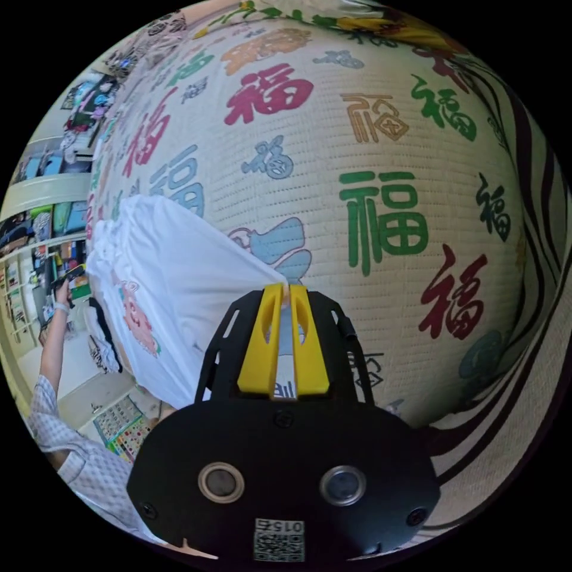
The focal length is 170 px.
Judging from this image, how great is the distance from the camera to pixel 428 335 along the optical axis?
5.91 inches

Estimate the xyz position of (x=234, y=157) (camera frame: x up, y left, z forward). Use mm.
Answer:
(155, 61, 152)

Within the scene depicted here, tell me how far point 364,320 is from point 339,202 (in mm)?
122

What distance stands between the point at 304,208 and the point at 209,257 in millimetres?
127

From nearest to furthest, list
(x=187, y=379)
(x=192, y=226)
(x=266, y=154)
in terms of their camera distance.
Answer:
(x=266, y=154), (x=192, y=226), (x=187, y=379)

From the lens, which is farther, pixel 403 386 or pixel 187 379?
pixel 187 379

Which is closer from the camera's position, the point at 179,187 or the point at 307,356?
the point at 307,356

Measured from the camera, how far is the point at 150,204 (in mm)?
203

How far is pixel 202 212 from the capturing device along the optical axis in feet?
0.595

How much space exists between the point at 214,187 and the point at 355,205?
162mm

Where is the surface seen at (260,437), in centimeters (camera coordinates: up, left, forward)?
(-4.4, 0.8, 3.9)

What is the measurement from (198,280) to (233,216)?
99 mm

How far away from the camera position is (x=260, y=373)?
0.064m

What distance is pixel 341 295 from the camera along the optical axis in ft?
0.541

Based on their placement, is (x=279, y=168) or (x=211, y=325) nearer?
(x=279, y=168)

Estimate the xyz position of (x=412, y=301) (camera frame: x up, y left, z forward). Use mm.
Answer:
(-10, -131, 147)

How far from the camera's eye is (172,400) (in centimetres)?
39.9

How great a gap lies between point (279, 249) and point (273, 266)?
1.9 centimetres

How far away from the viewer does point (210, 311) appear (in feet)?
0.712

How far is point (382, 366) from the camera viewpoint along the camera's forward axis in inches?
6.89

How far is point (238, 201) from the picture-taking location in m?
0.165

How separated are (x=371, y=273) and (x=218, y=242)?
0.564 feet

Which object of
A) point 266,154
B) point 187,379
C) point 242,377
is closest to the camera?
point 242,377
